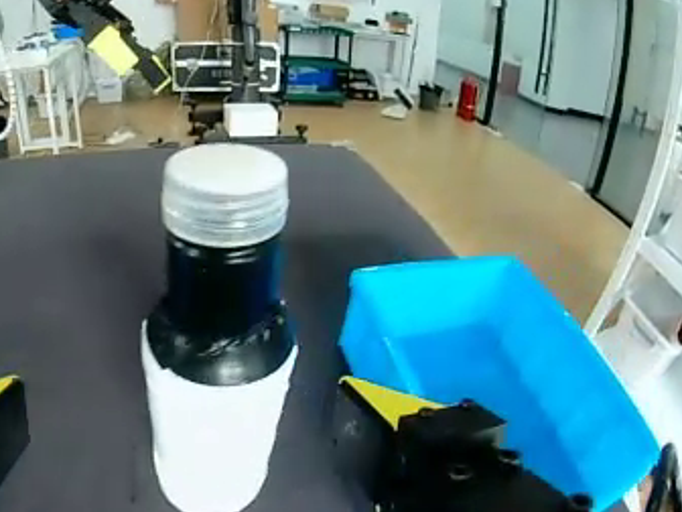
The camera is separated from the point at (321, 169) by 0.650 meters.
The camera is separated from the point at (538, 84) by 3.735 meters.
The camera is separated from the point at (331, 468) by 0.255 meters.
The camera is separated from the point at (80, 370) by 0.268 meters.
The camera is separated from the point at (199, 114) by 2.834 meters.
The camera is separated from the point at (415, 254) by 0.489 meters.
